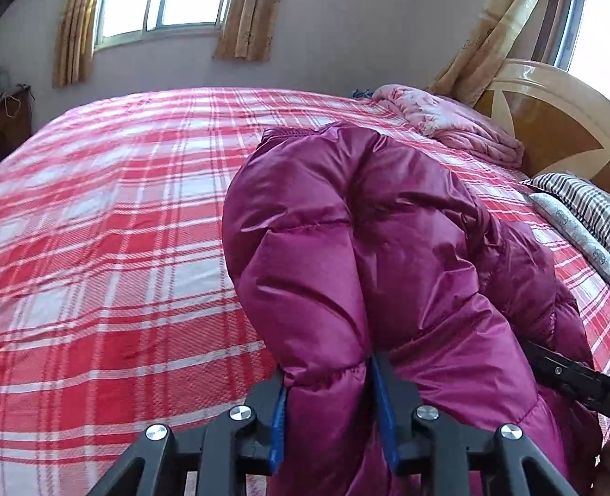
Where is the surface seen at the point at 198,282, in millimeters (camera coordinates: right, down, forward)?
(-95, 29, 240)

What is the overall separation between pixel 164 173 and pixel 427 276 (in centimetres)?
39.7

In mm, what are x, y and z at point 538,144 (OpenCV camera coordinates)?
(954, -480, 842)

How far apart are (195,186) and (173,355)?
24.8 centimetres

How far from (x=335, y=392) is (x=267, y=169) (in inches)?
3.95

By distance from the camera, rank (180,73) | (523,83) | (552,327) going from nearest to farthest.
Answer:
(552,327) → (523,83) → (180,73)

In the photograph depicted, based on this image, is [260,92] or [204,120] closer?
[204,120]

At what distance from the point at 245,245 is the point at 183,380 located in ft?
0.39

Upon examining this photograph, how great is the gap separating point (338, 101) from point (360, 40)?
3.795 feet

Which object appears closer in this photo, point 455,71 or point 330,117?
point 330,117

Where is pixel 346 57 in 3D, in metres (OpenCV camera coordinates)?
(0.262, -1.427, 1.757)

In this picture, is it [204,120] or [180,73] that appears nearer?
[204,120]

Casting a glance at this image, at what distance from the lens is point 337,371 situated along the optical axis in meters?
0.09

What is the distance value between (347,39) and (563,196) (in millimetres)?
1817

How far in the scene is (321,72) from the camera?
5.914ft

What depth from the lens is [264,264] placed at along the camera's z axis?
0.11 m

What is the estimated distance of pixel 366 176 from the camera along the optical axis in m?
0.14

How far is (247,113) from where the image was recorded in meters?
0.71

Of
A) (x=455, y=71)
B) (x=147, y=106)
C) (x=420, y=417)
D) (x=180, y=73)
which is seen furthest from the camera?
(x=180, y=73)

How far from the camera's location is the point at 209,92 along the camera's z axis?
0.97 metres

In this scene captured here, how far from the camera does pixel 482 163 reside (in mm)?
794

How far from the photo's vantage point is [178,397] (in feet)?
0.52

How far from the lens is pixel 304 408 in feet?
0.28
